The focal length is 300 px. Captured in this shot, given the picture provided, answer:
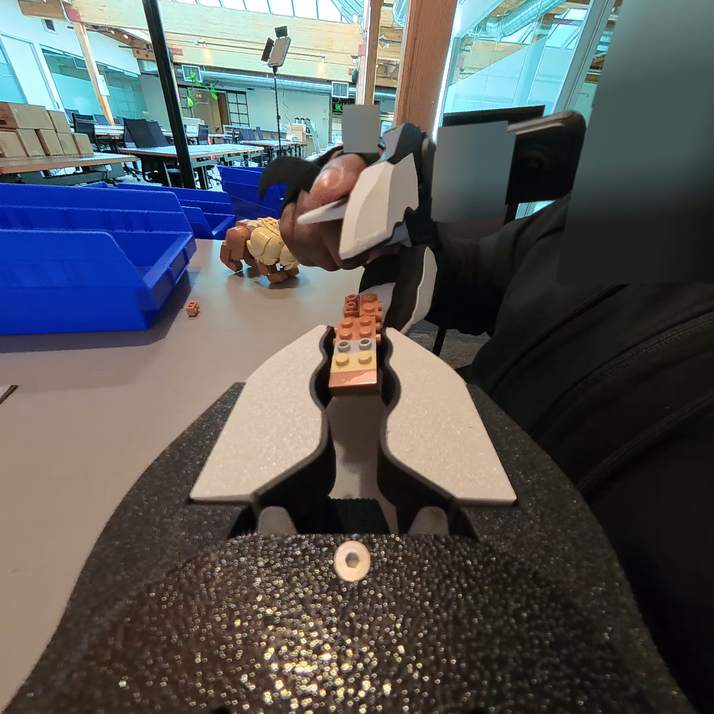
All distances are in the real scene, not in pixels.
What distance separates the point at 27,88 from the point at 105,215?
7.452 meters

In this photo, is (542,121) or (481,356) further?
(481,356)

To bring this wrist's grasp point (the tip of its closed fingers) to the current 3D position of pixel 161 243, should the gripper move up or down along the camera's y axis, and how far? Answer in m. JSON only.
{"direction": "up", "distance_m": 0.153}

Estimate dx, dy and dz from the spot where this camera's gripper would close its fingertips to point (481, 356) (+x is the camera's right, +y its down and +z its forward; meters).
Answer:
(0.113, 0.011, 0.130)

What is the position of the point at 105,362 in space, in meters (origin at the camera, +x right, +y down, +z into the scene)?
(-0.229, 0.005, 0.273)

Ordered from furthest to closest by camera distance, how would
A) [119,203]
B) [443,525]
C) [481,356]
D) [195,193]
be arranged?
1. [195,193]
2. [119,203]
3. [481,356]
4. [443,525]

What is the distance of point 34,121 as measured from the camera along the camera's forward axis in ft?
6.488

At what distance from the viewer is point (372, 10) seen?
13.690 ft

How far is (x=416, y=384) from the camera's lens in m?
0.093

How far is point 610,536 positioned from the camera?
5.05 inches

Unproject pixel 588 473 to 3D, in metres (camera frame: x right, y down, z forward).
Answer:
(0.110, 0.056, 0.142)

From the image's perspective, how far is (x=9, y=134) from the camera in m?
1.851

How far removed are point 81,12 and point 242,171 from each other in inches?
289.45

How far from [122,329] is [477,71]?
5.333 metres

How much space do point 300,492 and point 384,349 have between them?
0.062m

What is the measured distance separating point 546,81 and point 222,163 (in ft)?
14.094

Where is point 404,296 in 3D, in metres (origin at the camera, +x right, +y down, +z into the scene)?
(0.027, -0.034, 0.171)

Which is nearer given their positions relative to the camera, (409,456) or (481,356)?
(409,456)

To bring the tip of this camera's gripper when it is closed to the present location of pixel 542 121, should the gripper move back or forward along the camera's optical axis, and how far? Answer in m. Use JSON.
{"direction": "forward", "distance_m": 0.030}

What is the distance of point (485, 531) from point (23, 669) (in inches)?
7.55

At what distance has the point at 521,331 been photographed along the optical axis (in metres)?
0.227

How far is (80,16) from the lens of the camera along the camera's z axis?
4.630m

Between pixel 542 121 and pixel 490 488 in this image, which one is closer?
pixel 490 488

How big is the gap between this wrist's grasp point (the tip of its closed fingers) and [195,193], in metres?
0.803

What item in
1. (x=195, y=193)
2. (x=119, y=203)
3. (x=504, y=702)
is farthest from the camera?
(x=195, y=193)

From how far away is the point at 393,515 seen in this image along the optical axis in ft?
0.593

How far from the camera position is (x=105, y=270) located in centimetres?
26.7
